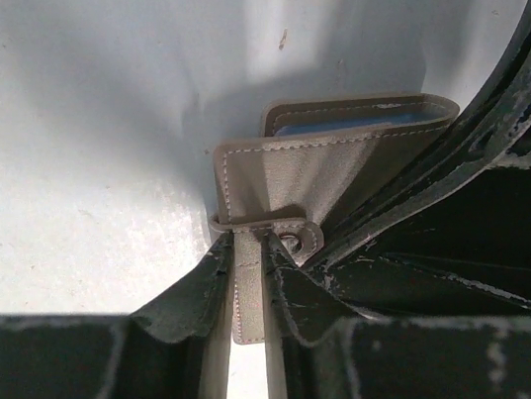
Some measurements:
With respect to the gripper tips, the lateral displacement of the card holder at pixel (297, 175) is 1.6 cm right.
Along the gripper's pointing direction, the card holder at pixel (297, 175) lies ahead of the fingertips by 1.0 cm.
